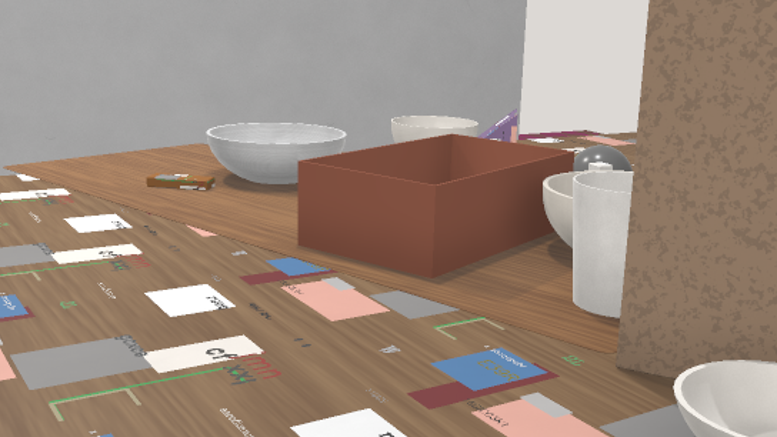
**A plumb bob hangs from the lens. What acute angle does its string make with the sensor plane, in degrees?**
Approximately 14 deg.

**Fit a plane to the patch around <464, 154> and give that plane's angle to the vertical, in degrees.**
Approximately 0 deg.

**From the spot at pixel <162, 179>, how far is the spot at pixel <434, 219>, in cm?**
Approximately 34.4 cm.

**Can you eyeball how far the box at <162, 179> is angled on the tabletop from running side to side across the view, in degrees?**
Approximately 11 deg.

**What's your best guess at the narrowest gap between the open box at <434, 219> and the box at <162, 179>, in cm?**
Approximately 18.1 cm.

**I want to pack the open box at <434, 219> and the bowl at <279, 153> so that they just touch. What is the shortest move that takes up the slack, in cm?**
Approximately 11.4 cm.

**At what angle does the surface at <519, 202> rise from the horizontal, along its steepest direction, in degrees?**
Approximately 90 deg.

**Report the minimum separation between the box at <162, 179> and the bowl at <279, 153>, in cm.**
Approximately 1.7 cm.

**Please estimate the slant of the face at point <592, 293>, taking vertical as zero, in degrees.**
Approximately 4 deg.

